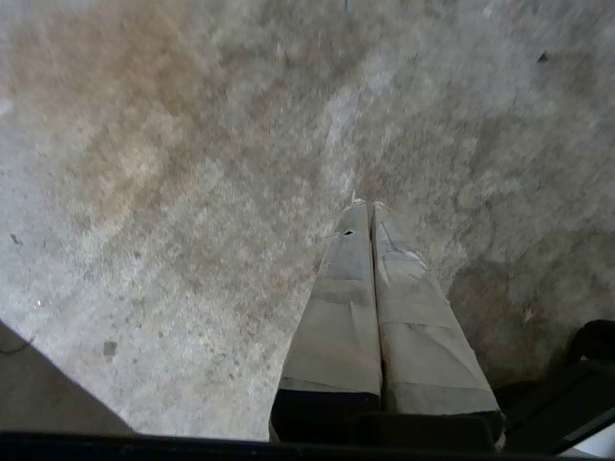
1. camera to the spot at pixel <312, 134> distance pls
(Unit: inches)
20.4 inches
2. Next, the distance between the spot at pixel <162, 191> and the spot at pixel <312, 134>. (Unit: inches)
8.1 inches
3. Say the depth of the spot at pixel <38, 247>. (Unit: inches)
22.1 inches
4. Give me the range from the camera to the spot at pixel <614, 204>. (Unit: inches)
19.6 inches
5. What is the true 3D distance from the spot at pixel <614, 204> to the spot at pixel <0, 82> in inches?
31.1 inches
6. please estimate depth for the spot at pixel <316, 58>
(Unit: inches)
20.1 inches
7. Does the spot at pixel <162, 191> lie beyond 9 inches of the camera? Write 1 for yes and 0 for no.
1
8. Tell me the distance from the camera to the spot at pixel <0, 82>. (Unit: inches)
21.4 inches
